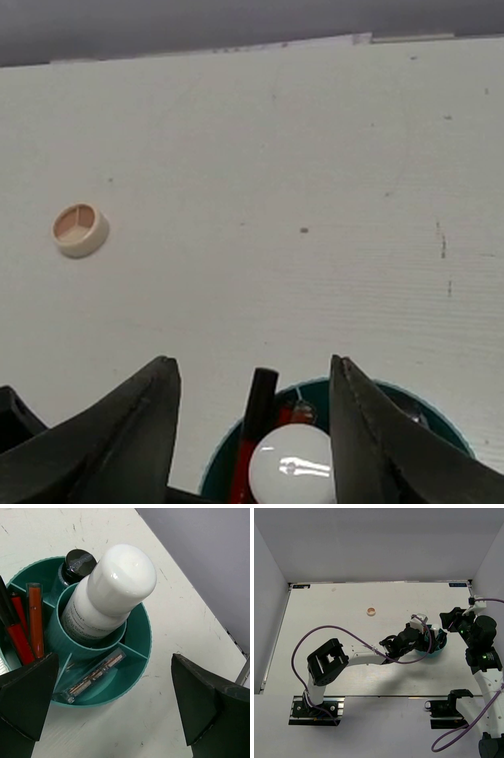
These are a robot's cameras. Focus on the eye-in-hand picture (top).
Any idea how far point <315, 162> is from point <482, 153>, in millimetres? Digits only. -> 138
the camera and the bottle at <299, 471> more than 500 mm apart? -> No
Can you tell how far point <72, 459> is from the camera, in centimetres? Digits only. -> 8.5
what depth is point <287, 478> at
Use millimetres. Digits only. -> 219
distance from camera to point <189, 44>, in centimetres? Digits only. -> 71.5
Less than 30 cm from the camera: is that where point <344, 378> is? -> Yes
